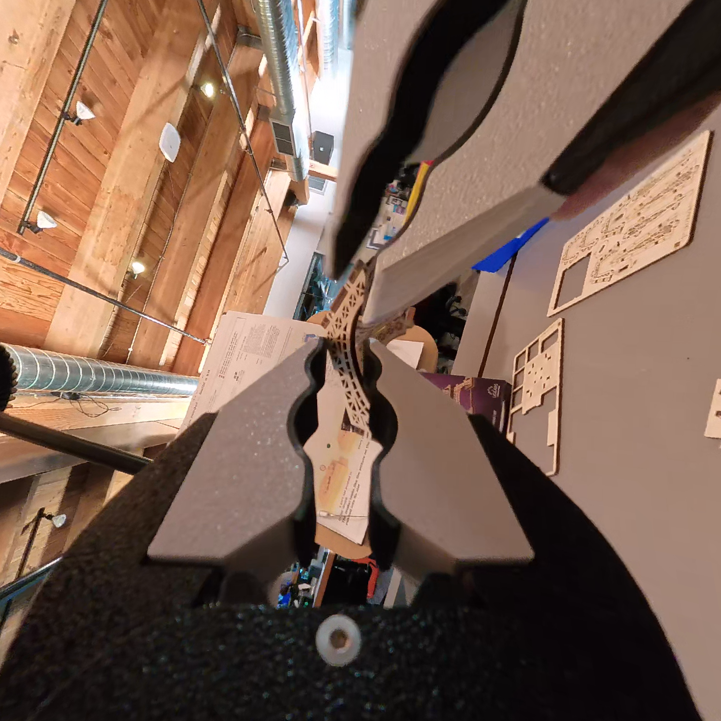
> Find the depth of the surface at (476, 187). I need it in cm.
8.5
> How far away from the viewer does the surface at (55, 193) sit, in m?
2.830
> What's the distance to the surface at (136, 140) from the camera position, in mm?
3312
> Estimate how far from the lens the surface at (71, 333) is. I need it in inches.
121.5
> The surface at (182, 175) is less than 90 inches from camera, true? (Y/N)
N
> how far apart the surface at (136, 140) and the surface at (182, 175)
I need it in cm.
113.3
